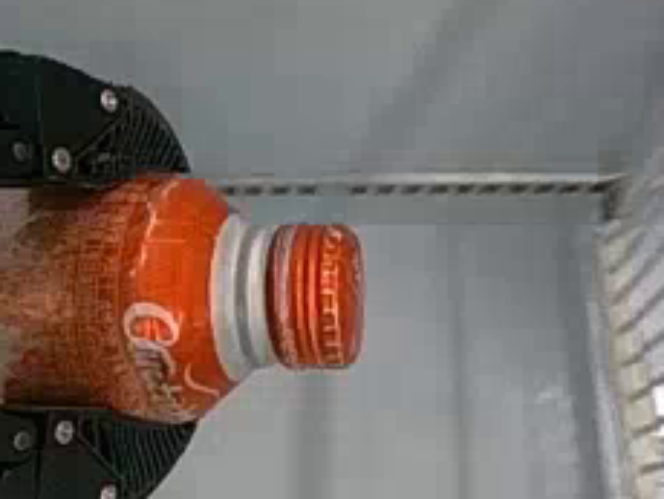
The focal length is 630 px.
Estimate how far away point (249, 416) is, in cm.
33.1
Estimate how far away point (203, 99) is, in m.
0.275
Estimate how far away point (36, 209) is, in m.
0.149
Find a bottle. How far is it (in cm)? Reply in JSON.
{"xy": [76, 289], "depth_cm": 13.8}
